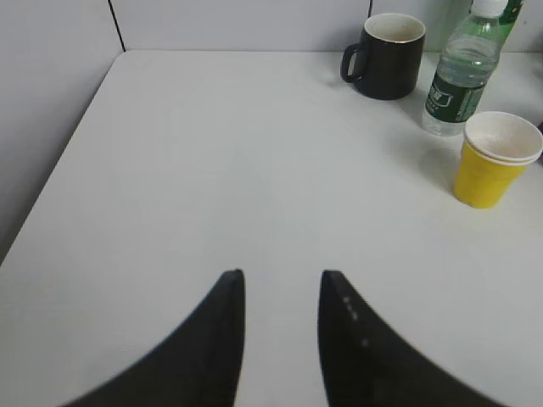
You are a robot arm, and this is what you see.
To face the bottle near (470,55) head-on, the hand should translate 8.3 in to the right and 1.9 in up.
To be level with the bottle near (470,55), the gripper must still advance 15.0 in.
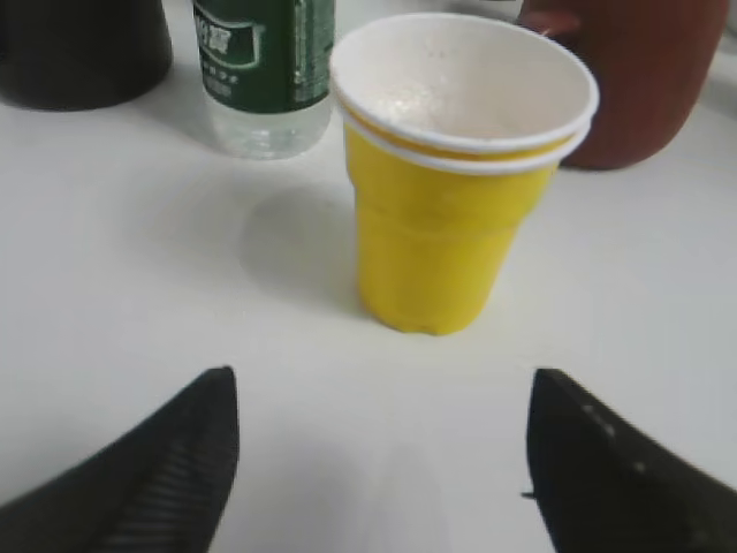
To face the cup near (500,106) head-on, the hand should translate 1.5 in to the right and 2.2 in up.
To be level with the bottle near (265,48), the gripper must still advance 5.3 in.
